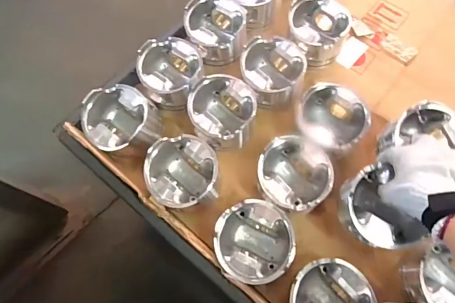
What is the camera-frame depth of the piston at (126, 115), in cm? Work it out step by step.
Opposite edges: (80, 119), (161, 119)
True span parallel to the image plane ≈ 14.0 cm
Apparent span = 161 − 80 = 81 px
Focal length ≈ 380 px
Depth = focal length × true span / apparent span = 380 × 14.0 / 81 = 65.7 cm
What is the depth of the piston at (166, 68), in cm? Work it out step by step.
Opposite edges: (170, 36), (170, 109)
True span parallel to the image plane ≈ 13.3 cm
Apparent span = 109 − 36 = 73 px
Depth = focal length × true span / apparent span = 380 × 13.3 / 73 = 69.2 cm
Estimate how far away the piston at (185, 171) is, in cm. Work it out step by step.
Opposite edges: (143, 171), (218, 171)
True span parallel to the image plane ≈ 12.3 cm
Apparent span = 218 − 143 = 75 px
Depth = focal length × true span / apparent span = 380 × 12.3 / 75 = 62.3 cm
